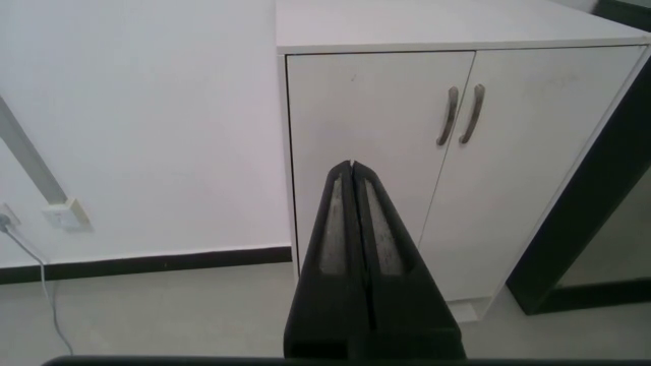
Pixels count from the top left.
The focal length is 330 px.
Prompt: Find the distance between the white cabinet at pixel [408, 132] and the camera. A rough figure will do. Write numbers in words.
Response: Five hundred one millimetres

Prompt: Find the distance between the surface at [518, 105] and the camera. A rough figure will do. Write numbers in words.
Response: Four hundred ninety-three millimetres

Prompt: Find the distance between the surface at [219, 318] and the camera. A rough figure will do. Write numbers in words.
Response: Nine hundred forty-five millimetres

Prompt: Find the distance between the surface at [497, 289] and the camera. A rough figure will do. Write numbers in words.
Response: Eight hundred twenty-four millimetres

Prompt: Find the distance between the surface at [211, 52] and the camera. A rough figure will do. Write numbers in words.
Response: Six hundred fifty-six millimetres

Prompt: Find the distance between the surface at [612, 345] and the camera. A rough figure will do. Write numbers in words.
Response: Nine hundred forty-one millimetres

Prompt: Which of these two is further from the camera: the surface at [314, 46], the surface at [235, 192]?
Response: The surface at [235, 192]

